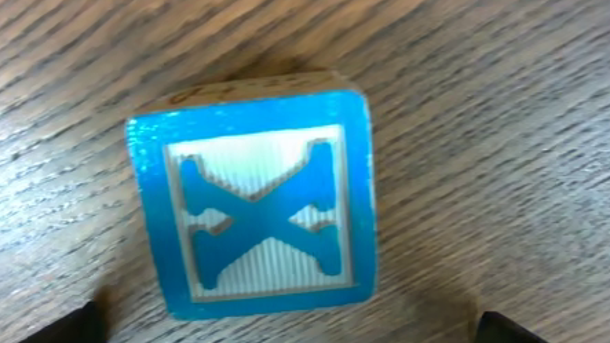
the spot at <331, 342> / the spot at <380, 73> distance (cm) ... 5.8
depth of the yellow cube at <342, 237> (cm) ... No yellow cube in this image
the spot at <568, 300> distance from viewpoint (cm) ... 9.8
